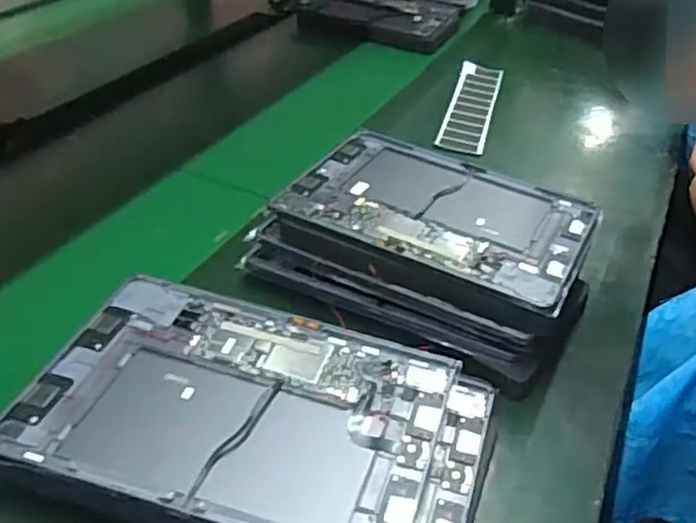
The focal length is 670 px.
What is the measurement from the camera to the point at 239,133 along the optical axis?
817 millimetres

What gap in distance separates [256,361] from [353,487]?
4.71 inches

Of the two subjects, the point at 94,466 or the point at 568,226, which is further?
the point at 568,226

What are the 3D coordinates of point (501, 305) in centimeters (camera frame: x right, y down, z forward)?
(12.1, 3.4, 51.4)

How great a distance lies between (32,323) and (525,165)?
0.560 m

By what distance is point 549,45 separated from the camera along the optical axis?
1163 mm

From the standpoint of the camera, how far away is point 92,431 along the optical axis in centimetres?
43.0

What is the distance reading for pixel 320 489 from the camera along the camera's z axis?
409mm

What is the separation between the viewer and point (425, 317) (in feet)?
1.825

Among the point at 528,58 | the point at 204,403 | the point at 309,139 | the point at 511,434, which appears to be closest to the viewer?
the point at 204,403

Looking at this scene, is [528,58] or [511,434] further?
[528,58]

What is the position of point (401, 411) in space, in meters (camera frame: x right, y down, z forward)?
(0.037, 0.102, 0.454)

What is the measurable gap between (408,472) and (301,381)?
101mm

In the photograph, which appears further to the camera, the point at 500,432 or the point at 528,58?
the point at 528,58

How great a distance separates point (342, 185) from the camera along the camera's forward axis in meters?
0.617

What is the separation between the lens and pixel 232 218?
731 mm

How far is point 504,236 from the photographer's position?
0.561 m

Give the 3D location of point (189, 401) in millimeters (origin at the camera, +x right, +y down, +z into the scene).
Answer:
(-102, 92, 452)

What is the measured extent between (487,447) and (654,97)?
2.412ft

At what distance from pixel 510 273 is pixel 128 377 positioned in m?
0.288

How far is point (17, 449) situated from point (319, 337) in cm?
20.0

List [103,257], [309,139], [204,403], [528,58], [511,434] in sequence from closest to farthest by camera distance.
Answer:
1. [204,403]
2. [511,434]
3. [103,257]
4. [309,139]
5. [528,58]

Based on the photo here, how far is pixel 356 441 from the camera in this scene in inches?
17.20
